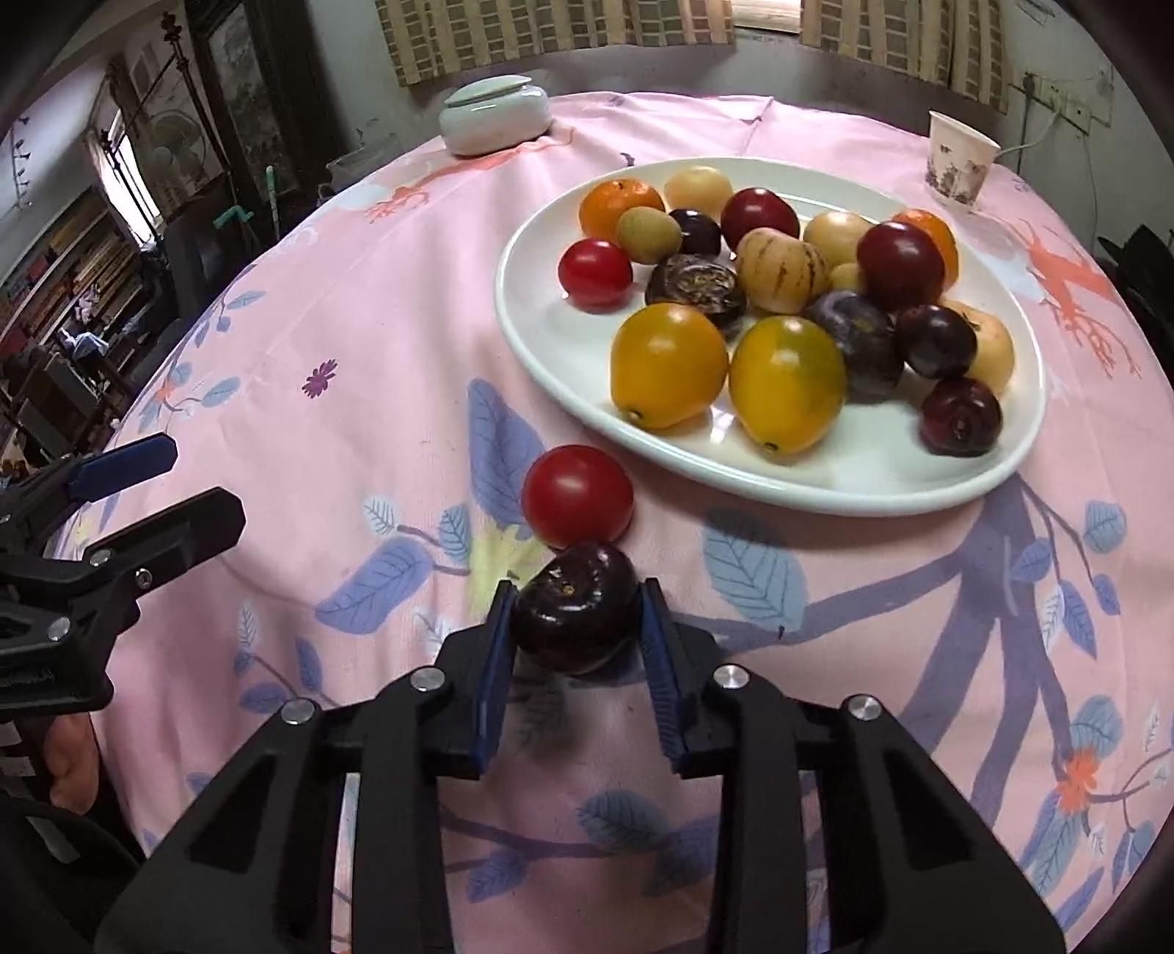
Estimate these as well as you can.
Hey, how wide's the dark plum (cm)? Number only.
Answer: 3.4
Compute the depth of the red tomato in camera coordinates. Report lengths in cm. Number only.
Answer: 12.3
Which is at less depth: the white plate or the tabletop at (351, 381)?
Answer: white plate
